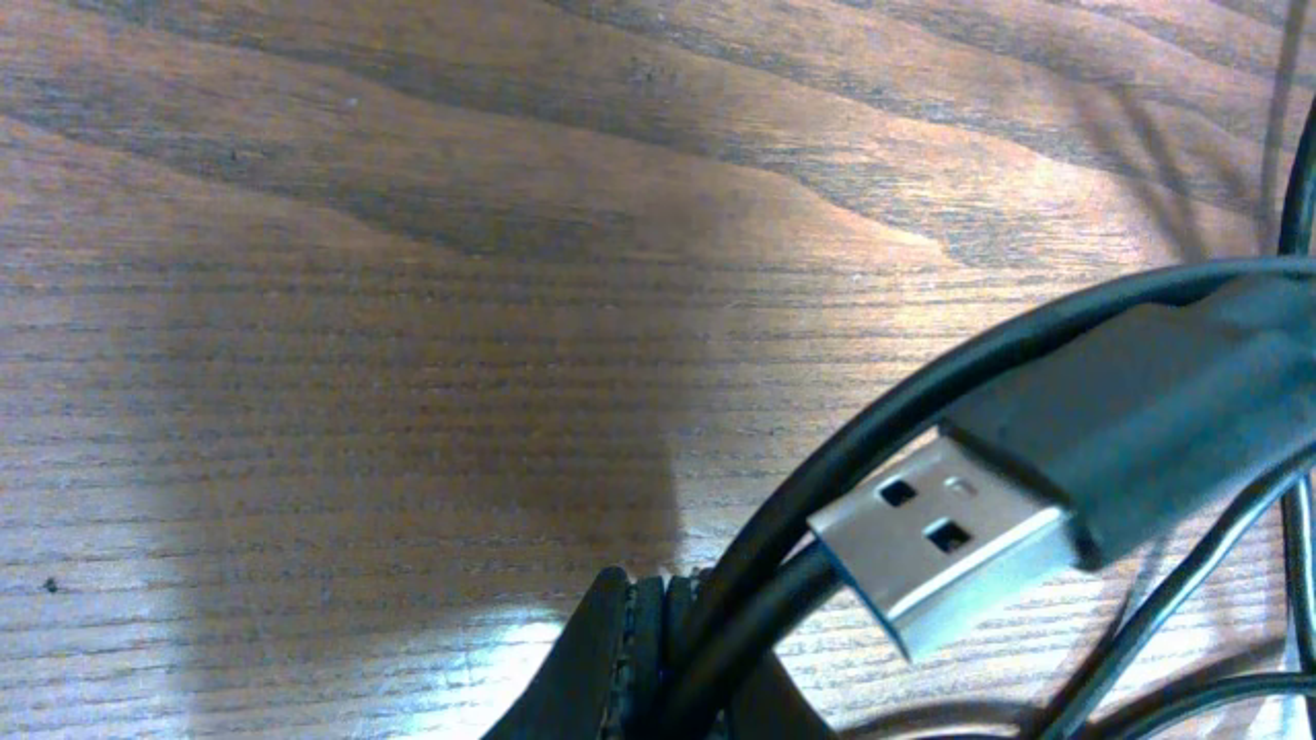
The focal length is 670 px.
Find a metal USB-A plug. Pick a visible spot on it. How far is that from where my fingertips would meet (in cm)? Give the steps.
Where the fingertips would meet: at (655, 607), depth: about 9.5 cm
Metal USB-A plug: at (942, 537), depth: about 6.6 cm
Ahead = object depth - fingertip depth = 6.6 - 9.5 = -2.9 cm
Right of the fingertips: about 2.9 cm
Down from the fingertips: about -1.7 cm
Distance = sqrt(ahead^2 + right^2 + down^2) = sqrt((-2.9)^2 + 2.9^2 + (-1.7)^2) = 4.4 cm
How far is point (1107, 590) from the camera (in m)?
0.136
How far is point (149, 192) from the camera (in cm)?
8.3
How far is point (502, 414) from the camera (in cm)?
9.8
